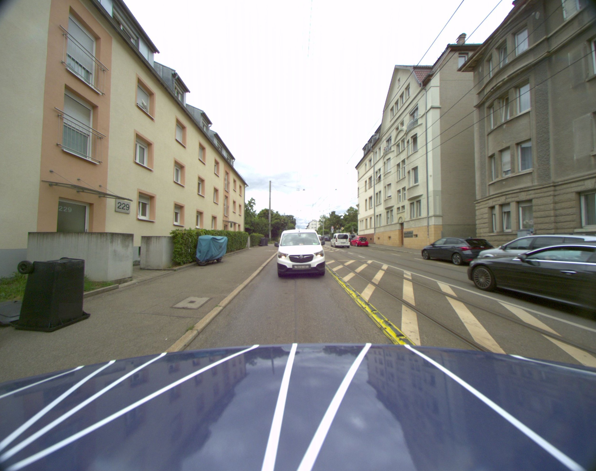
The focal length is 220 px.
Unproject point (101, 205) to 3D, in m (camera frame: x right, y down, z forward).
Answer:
(-7.40, -1.14, 8.09)

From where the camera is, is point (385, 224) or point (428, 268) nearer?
point (428, 268)

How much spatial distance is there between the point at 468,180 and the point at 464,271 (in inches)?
509

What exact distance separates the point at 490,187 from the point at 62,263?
20.2 m

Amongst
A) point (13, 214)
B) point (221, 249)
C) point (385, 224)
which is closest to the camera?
point (13, 214)

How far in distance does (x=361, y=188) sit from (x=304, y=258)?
36.1m

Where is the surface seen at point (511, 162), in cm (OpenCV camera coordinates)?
(1193, -405, 1231)

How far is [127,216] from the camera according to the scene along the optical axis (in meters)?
9.31

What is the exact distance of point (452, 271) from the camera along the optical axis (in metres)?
10.4

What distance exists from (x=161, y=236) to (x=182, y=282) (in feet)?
20.4

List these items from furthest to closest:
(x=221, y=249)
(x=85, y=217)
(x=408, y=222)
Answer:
(x=408, y=222) > (x=221, y=249) > (x=85, y=217)

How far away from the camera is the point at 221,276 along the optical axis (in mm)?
8288

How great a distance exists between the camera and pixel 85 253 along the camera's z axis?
5369mm

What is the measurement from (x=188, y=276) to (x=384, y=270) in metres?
8.44

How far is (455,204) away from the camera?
19.2 metres

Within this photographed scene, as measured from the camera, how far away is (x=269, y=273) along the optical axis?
31.5ft

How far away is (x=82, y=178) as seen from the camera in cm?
738

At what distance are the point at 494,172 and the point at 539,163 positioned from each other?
274cm

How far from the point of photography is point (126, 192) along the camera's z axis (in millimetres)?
9307

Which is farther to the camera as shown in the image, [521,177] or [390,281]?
[521,177]

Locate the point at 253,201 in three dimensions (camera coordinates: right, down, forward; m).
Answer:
(-8.56, -6.46, 41.29)

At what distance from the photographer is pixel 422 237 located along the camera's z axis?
2083 centimetres

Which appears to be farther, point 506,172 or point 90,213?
point 506,172
